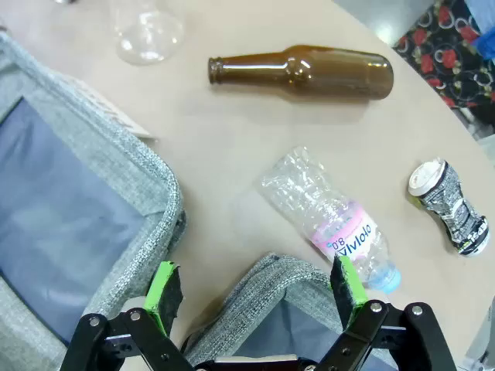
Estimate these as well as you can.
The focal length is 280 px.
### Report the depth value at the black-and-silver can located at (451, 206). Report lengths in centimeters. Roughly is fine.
26 cm

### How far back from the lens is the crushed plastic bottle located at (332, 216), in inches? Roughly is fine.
9 in

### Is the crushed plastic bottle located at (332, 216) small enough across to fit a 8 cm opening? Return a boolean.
true

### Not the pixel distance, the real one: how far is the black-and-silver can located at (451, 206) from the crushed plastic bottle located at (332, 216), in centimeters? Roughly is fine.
16 cm

